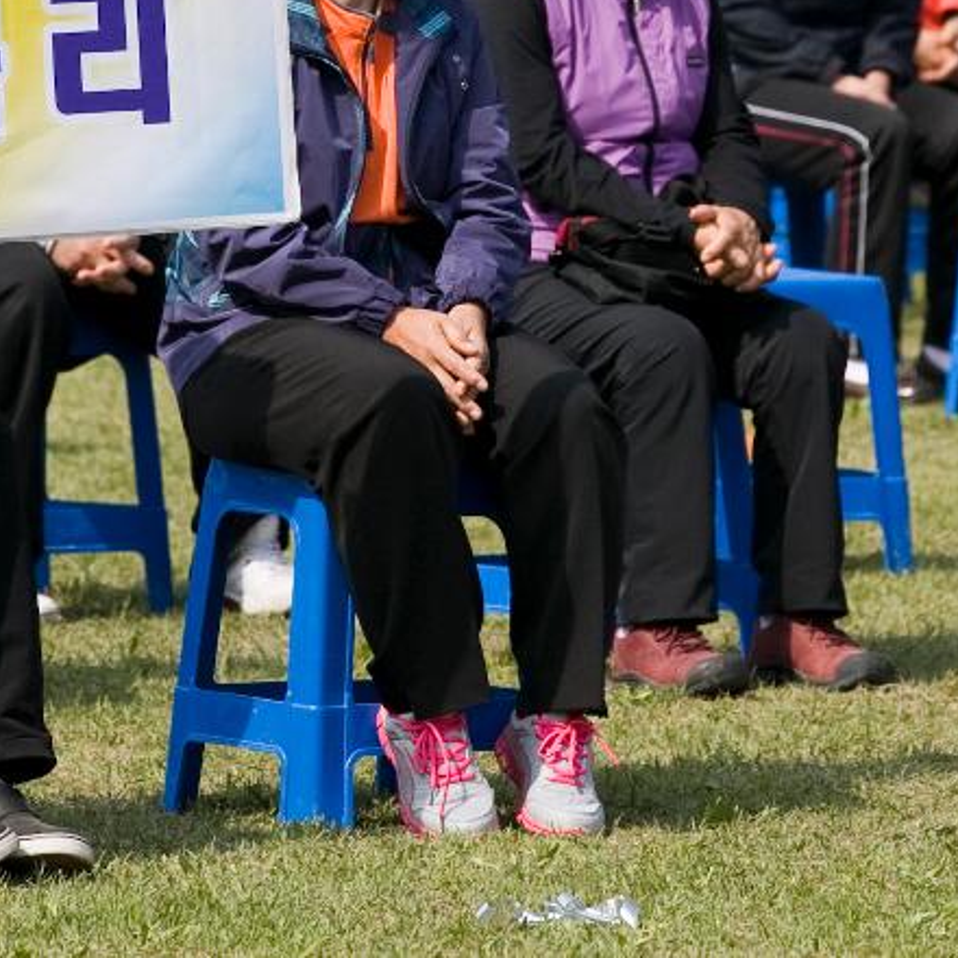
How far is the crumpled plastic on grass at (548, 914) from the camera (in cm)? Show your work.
Opposite edges: (475, 908), (640, 913)
True span ≈ 20.9 cm
Span in the image = sqrt((640 - 475)^2 + (913 - 908)^2) = 165 px
Focal length ≈ 8370 px
Distance from the camera = focal length * true span / span in the image = 8370 * 20.9 / 165 = 1060.2 cm
